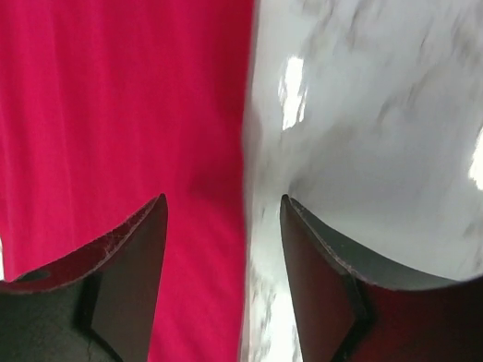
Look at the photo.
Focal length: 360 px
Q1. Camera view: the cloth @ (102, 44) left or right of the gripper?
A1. left

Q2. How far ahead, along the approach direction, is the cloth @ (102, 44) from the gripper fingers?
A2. approximately 67 millimetres

